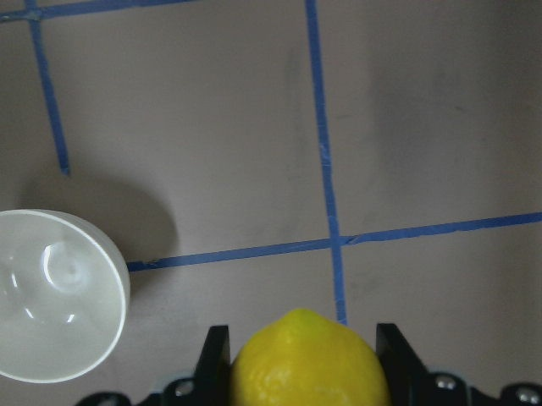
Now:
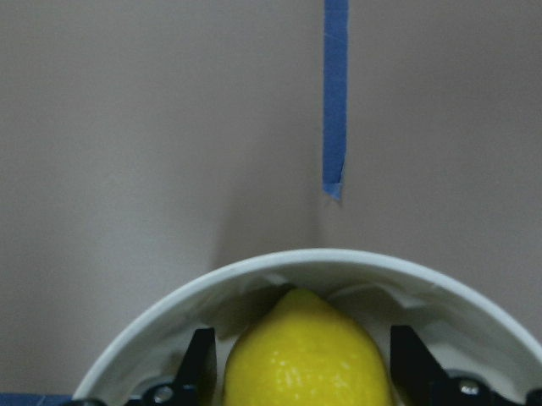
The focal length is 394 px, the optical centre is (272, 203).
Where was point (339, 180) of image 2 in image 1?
[67, 167]
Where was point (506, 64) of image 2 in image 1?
[130, 107]
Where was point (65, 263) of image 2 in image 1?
out of view
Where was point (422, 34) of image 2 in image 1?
[90, 96]
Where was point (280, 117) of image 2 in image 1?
[34, 141]
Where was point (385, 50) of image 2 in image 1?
[75, 105]
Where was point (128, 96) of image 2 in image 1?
out of view
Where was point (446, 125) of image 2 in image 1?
[110, 137]
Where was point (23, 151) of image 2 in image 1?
out of view
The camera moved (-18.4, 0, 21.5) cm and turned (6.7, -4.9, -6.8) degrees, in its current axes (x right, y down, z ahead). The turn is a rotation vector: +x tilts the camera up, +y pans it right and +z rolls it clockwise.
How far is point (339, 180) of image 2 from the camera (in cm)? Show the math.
Match in image 1: (67, 167)
Lens distortion: small
Corrected for the turn = (67, 167) rotated by (-6.7, 4.9, 6.8) degrees = (112, 193)
Shift in x = 112 - 339 = -227 px
Pixels from centre = 112 - 272 = -160 px
Depth = (focal length · move right - pixels from centre · move ahead) / shift = (394 · (-18.4) - (-160) · 21.5) / (-227) = (-7249.6 - (-3440)) / (-227) = -3809.6 / (-227) = 16.8 cm
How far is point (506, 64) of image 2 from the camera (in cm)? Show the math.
Match in image 1: (130, 107)
Lens distortion: small
Corrected for the turn = (130, 107) rotated by (-6.7, 4.9, 6.8) degrees = (179, 143)
Shift in x = 179 - 506 = -327 px
Pixels from centre = 179 - 272 = -93 px
Depth = (focal length · move right - pixels from centre · move ahead) / shift = (394 · (-18.4) - (-93) · 21.5) / (-327) = (-7249.6 - (-1999.5)) / (-327) = -5250.1 / (-327) = 16.1 cm
